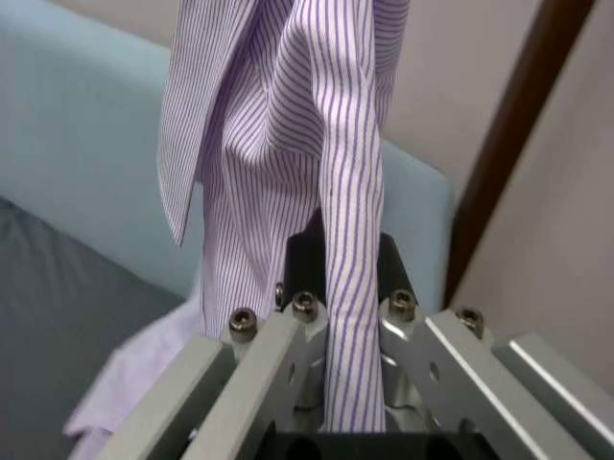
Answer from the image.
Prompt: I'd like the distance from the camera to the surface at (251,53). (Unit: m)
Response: About 0.157 m

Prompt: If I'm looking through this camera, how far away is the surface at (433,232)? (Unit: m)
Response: About 0.461 m

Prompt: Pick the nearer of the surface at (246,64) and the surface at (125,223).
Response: The surface at (246,64)

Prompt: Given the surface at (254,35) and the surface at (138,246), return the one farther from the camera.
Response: The surface at (138,246)

